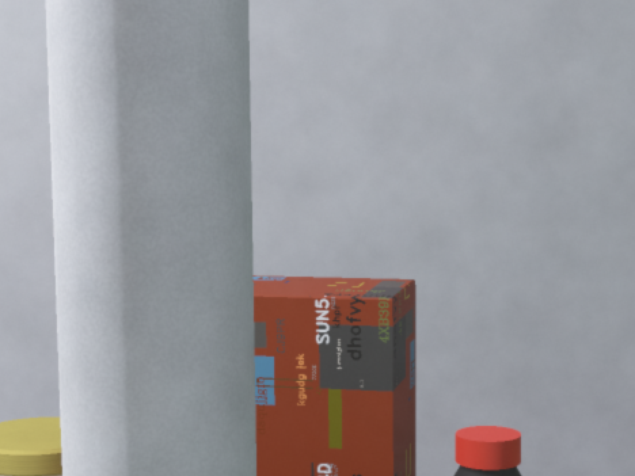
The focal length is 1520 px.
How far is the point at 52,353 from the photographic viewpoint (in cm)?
125.0

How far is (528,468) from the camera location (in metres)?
1.326

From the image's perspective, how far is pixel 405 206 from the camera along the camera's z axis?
128.2cm

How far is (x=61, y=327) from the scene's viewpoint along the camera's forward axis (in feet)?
1.029

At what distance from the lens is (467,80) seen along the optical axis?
4.190 feet

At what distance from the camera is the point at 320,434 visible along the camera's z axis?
0.708 m

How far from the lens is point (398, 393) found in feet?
2.332

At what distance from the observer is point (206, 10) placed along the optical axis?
0.984ft

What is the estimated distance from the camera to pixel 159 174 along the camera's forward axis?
29.9cm
